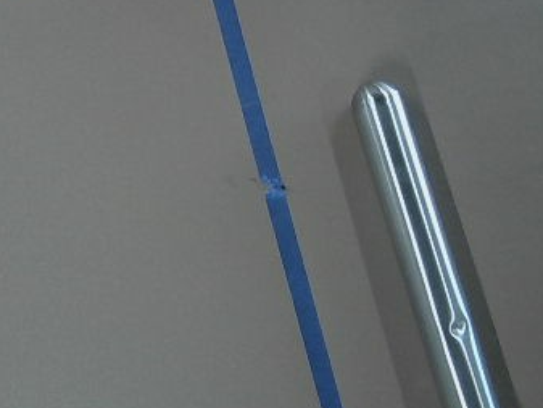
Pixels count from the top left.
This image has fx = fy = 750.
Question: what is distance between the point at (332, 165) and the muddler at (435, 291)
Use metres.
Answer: Straight line: 0.075 m.

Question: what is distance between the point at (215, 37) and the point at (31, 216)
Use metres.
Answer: Straight line: 0.126 m.

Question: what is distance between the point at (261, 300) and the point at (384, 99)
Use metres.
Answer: Straight line: 0.112 m.

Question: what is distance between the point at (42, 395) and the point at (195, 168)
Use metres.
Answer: Straight line: 0.134 m.

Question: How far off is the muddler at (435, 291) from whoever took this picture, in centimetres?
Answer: About 35.3 cm.

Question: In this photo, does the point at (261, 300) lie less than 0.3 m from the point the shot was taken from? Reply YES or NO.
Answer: NO

